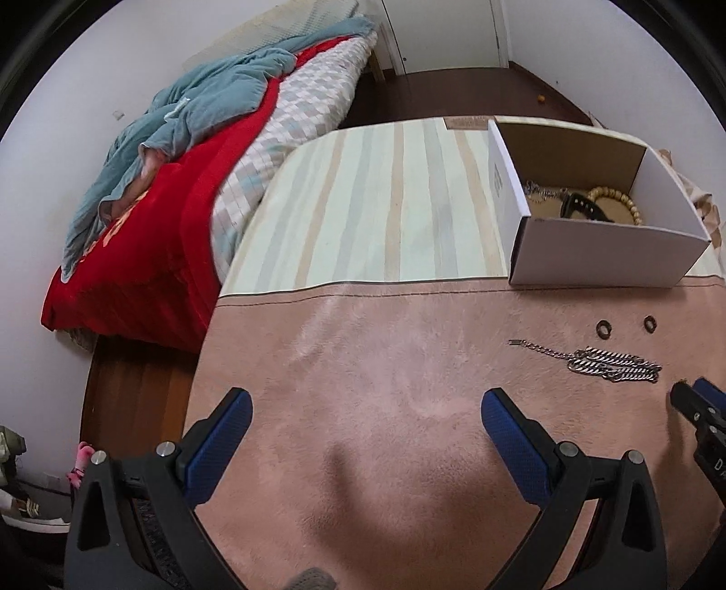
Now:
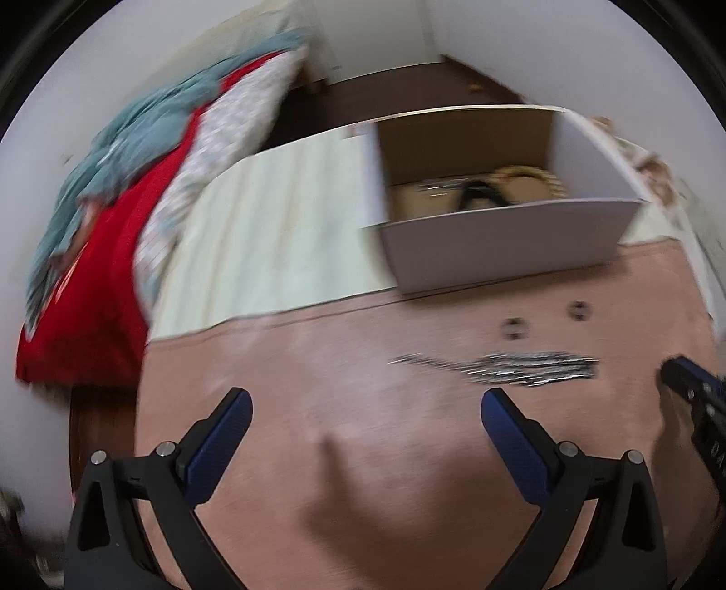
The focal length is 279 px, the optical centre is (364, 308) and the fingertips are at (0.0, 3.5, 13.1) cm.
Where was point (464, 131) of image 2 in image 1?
[573, 149]
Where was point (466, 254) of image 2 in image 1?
[581, 258]
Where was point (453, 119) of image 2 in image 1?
[562, 135]
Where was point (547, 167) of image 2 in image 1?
[629, 194]
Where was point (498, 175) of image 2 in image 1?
[592, 193]
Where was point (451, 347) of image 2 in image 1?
[554, 338]
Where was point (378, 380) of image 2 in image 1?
[493, 359]
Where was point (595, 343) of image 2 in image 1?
[659, 354]
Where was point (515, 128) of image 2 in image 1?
[611, 155]
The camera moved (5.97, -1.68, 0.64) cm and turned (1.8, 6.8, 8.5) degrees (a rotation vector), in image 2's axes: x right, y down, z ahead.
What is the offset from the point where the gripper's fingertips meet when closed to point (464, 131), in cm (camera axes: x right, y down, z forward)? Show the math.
Same point in image 1: (573, 149)
Lens distortion: too large to triangulate
Estimated depth ≈ 18.7 cm
Right of the camera ≈ 8.3 cm
Down from the camera ≈ -14.7 cm
Offset = (right, down, depth) - fingertips = (8.3, -14.7, 18.7) - (0.0, 3.5, 13.1) = (8.3, -18.2, 5.6) cm
If I closed now, would that point be between the fingertips? no
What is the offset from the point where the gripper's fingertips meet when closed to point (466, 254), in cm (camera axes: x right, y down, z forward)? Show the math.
Same point in image 1: (581, 258)
Lens distortion: too large to triangulate
Estimated depth ≈ 15.1 cm
Right of the camera ≈ 5.9 cm
Down from the camera ≈ -3.1 cm
Offset = (right, down, depth) - fingertips = (5.9, -3.1, 15.1) - (0.0, 3.5, 13.1) = (5.9, -6.6, 2.0) cm
If I closed now, would that point be between the fingertips? no
